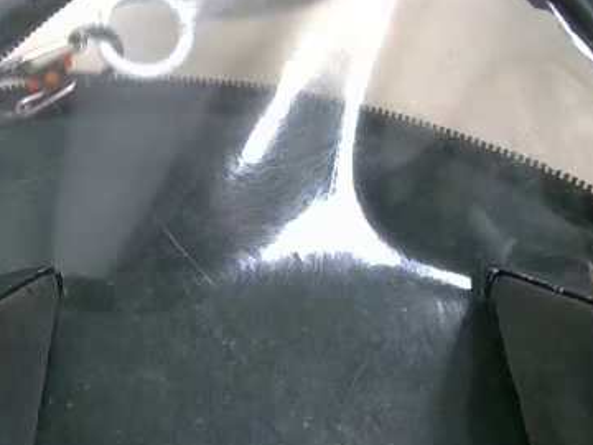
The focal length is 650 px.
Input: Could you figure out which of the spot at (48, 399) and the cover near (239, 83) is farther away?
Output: the cover near (239, 83)
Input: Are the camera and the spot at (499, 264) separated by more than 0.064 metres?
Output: yes
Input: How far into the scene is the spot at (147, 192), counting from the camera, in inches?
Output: 4.5 inches
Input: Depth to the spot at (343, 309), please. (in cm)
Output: 10.6 centimetres
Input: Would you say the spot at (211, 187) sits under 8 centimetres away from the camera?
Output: no
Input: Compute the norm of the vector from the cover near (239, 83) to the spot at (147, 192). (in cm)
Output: 3.0 centimetres
